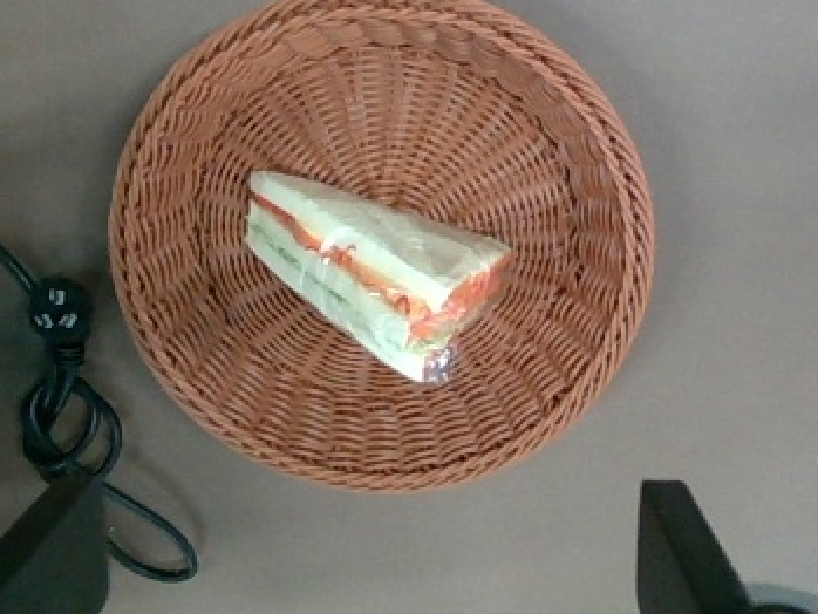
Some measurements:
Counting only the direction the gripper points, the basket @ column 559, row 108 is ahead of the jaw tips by 0.33m.
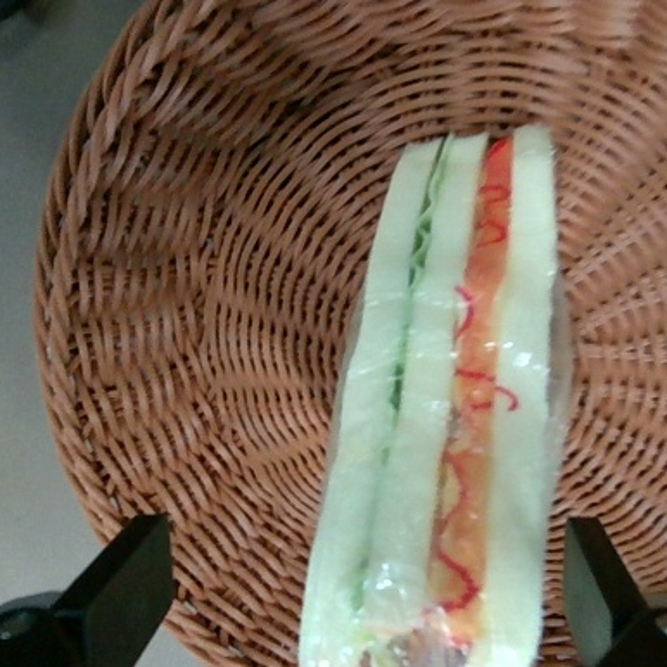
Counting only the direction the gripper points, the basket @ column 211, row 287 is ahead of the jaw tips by 0.10m.
